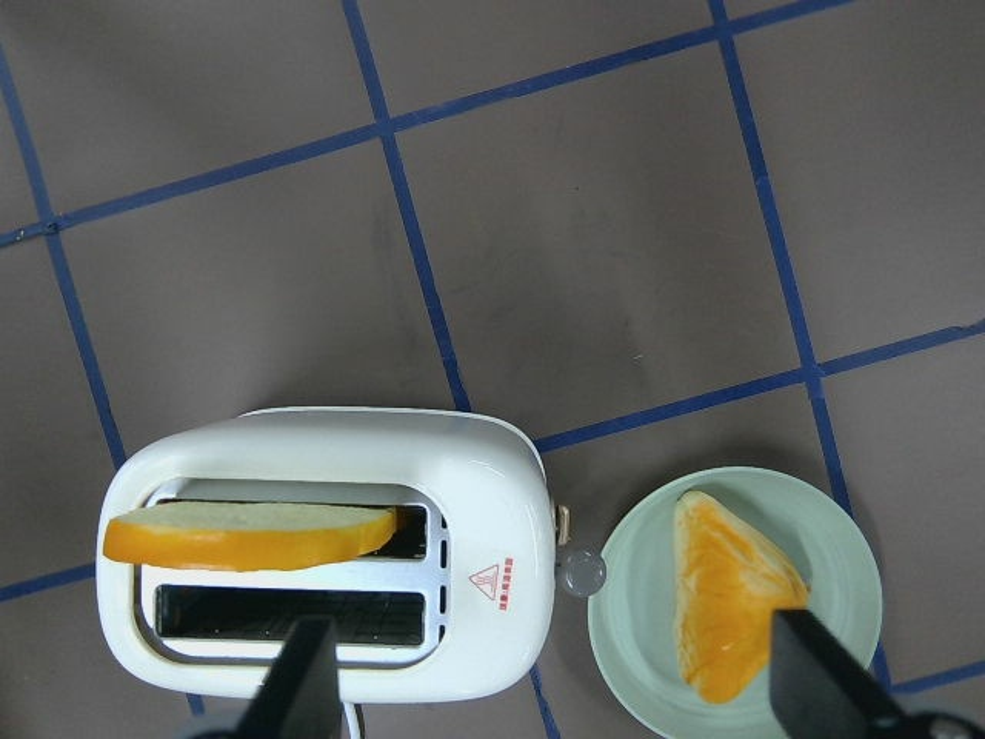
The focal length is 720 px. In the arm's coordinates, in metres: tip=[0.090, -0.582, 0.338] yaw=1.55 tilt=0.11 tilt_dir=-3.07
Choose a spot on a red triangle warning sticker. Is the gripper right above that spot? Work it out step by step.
Red triangle warning sticker: pixel (487, 578)
Going straight down, the gripper lands at: (526, 489)
Gap right in the picture ~ -0.020 m
Gap up in the picture ~ -0.041 m
Picture right, in the arm's axes = (cos(yaw), sin(yaw)) = (cos(1.55), sin(1.55)) = (0.021, 1.000)
Picture up, in the arm's axes = (-sin(yaw), cos(yaw)) = (-1.000, 0.021)
Move = gap right * picture right + gap up * picture up = -0.020 * (0.021, 1.000) + (-0.041) * (-1.000, 0.021) = (0.041, -0.021) m
New position = tip + move = (0.090, -0.582) + (0.041, -0.021) = (0.131, -0.603) m
Distance to move = sqrt(0.041**2 + (-0.021)**2) = 0.046 m
Lined up (within 0.02 m)? 0.046 >= 0.02, so no
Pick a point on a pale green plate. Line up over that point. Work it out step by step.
Pale green plate: pixel (631, 615)
Going straight down, the gripper lands at: (526, 489)
Gap right in the picture ~ 0.075 m
Gap up in the picture ~ -0.118 m
Picture right, in the arm's axes = (cos(yaw), sin(yaw)) = (cos(1.55), sin(1.55)) = (0.021, 1.000)
Picture up, in the arm's axes = (-sin(yaw), cos(yaw)) = (-1.000, 0.021)
Move = gap right * picture right + gap up * picture up = 0.075 * (0.021, 1.000) + (-0.118) * (-1.000, 0.021) = (0.120, 0.073) m
New position = tip + move = (0.090, -0.582) + (0.120, 0.073) = (0.210, -0.509) m
Distance to move = sqrt(0.120**2 + 0.073**2) = 0.140 m
Lined up before moving (within 0.02 m)? 0.140 >= 0.02, so no
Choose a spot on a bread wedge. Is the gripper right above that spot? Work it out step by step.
Bread wedge: pixel (736, 576)
Going straight down, the gripper lands at: (526, 489)
Gap right in the picture ~ 0.136 m
Gap up in the picture ~ -0.079 m
Picture right, in the arm's axes = (cos(yaw), sin(yaw)) = (cos(1.55), sin(1.55)) = (0.021, 1.000)
Picture up, in the arm's axes = (-sin(yaw), cos(yaw)) = (-1.000, 0.021)
Move = gap right * picture right + gap up * picture up = 0.136 * (0.021, 1.000) + (-0.079) * (-1.000, 0.021) = (0.082, 0.134) m
New position = tip + move = (0.090, -0.582) + (0.082, 0.134) = (0.172, -0.448) m
Distance to move = sqrt(0.082**2 + 0.134**2) = 0.157 m
Lined up (within 0.02 m)? 0.157 >= 0.02, so no
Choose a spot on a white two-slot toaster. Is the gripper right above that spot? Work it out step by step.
White two-slot toaster: pixel (442, 611)
Going straight down, the gripper lands at: (526, 489)
Gap right in the picture ~ -0.042 m
Gap up in the picture ~ -0.059 m
Picture right, in the arm's axes = (cos(yaw), sin(yaw)) = (cos(1.55), sin(1.55)) = (0.021, 1.000)
Picture up, in the arm's axes = (-sin(yaw), cos(yaw)) = (-1.000, 0.021)
Move = gap right * picture right + gap up * picture up = -0.042 * (0.021, 1.000) + (-0.059) * (-1.000, 0.021) = (0.058, -0.043) m
New position = tip + move = (0.090, -0.582) + (0.058, -0.043) = (0.148, -0.625) m
Distance to move = sqrt(0.058**2 + (-0.043)**2) = 0.072 m
Lined up (within 0.02 m)? 0.072 >= 0.02, so no
